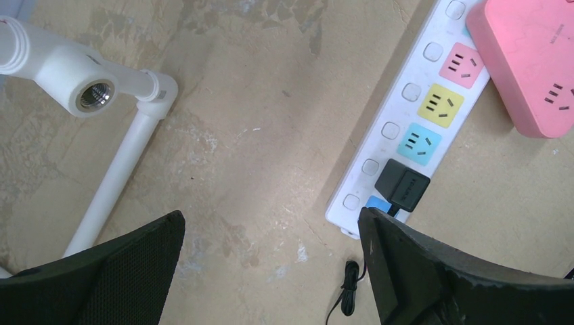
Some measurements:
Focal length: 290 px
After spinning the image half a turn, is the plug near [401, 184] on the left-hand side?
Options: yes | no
yes
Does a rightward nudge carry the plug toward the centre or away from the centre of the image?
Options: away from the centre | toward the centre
away from the centre
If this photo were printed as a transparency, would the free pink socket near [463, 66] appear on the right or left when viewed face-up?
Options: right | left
right
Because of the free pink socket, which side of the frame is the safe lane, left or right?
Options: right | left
left
